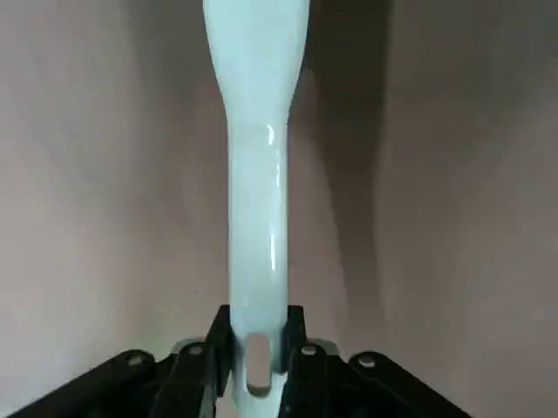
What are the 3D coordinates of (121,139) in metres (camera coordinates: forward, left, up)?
(0.207, 0.098, 0.046)

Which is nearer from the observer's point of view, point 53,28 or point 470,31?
point 470,31

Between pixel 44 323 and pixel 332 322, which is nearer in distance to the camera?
pixel 332 322

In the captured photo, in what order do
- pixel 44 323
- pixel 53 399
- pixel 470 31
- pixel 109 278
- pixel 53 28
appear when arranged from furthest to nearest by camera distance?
1. pixel 44 323
2. pixel 109 278
3. pixel 53 28
4. pixel 470 31
5. pixel 53 399

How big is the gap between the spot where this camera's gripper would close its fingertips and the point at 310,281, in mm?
90

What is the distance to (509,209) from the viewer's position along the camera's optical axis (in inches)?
7.75

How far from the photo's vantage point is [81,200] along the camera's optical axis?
0.764 feet

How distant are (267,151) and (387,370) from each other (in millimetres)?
82

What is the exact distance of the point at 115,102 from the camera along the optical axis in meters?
0.20

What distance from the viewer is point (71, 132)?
0.21 m

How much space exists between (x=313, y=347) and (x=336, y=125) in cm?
12.3

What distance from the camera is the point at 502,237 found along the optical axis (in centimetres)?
20.6

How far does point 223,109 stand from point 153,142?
0.05 meters

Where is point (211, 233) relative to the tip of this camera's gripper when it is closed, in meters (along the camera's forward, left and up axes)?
(0.076, 0.039, 0.037)

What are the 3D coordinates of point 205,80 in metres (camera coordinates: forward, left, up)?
(0.185, 0.041, 0.073)

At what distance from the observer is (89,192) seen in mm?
228

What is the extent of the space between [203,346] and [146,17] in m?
0.16

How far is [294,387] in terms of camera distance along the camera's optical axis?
0.09m

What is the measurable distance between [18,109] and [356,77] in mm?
203

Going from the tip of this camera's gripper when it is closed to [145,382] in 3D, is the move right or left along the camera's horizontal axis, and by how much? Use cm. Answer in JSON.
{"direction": "left", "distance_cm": 3.2}

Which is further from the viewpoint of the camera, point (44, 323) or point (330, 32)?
point (44, 323)

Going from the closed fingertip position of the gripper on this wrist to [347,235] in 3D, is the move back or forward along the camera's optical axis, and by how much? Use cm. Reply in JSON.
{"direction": "forward", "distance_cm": 6.3}

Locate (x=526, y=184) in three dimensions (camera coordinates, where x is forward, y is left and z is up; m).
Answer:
(0.189, -0.139, 0.017)

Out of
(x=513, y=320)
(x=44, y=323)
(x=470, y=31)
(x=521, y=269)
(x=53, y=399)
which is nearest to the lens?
(x=53, y=399)

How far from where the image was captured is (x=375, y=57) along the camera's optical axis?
17.0 centimetres

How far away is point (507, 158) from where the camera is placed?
0.18 meters

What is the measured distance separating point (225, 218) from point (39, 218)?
0.14 m
